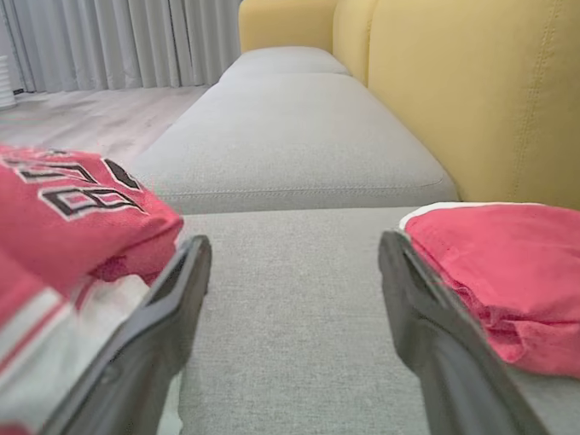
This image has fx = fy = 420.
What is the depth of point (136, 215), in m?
0.282
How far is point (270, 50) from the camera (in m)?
2.475
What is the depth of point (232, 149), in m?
0.708
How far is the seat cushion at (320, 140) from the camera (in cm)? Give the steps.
Physical size ≈ 49.6 cm
Endpoints: (150, 147), (413, 137)
Size in pixels = √((413 − 150)² + (147 − 137)²) = 263 px
Distance from the camera = focal length × physical size / size in pixels = 420 × 49.6 / 263 = 79.2 cm
